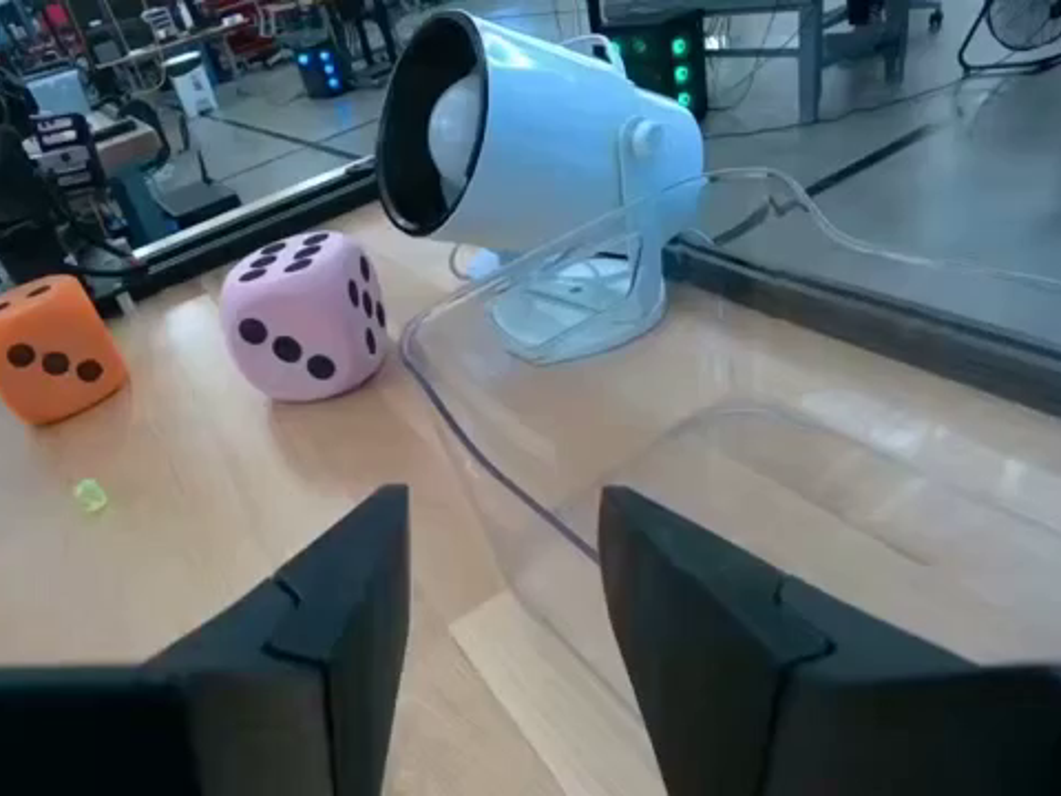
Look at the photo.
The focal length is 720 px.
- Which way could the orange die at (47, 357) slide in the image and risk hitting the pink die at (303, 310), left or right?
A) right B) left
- A
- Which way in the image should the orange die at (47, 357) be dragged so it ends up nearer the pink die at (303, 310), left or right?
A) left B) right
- B
